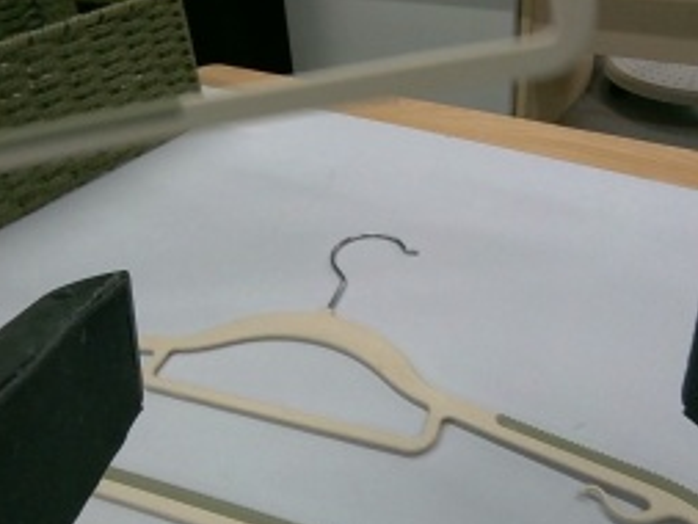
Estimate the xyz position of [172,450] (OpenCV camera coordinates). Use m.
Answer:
(-0.079, 0.084, 0.270)

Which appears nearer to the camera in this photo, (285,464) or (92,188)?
(285,464)

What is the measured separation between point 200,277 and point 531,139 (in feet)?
1.01

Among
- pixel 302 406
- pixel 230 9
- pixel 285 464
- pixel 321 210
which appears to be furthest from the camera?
pixel 230 9

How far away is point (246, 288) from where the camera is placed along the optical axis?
14.11 inches

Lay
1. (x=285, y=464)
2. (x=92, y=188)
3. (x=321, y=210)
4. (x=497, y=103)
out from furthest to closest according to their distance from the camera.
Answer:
(x=497, y=103) > (x=92, y=188) > (x=321, y=210) > (x=285, y=464)

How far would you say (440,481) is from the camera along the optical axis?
9.59 inches

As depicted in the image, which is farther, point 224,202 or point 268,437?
point 224,202

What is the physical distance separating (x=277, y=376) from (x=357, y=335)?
0.153ft

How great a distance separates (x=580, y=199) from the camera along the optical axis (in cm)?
39.4

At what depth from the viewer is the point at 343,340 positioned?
12.29 inches

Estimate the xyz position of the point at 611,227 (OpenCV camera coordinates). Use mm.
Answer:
(162, -21, 366)

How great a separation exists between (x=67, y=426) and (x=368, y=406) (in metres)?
0.21

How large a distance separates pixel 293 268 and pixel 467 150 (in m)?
0.18

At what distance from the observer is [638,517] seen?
8.69 inches

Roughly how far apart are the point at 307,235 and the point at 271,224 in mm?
31

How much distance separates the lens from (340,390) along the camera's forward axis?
287mm

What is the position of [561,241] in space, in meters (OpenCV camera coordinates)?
(0.129, -0.013, 0.360)

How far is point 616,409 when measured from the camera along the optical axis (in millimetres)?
261

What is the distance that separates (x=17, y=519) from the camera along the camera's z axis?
6.3 centimetres

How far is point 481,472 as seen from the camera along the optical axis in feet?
0.80

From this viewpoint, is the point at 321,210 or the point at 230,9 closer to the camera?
the point at 321,210

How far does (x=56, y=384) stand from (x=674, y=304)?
31.2 cm
